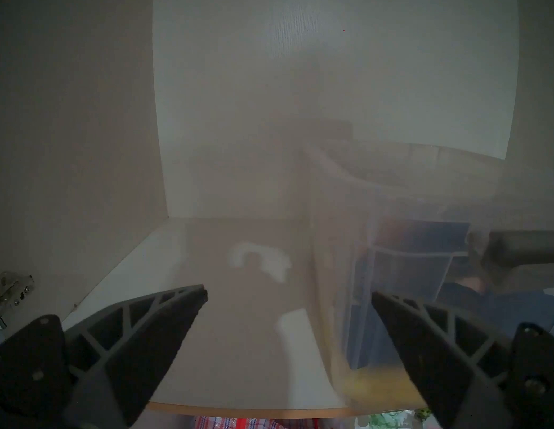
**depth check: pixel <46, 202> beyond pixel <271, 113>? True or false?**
false

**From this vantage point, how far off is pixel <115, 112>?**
0.468 metres

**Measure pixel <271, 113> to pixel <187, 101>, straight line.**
0.206 metres

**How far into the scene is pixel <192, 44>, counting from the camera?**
0.565 metres

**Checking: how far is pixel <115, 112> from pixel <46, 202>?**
0.228 metres

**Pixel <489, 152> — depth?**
0.640 metres

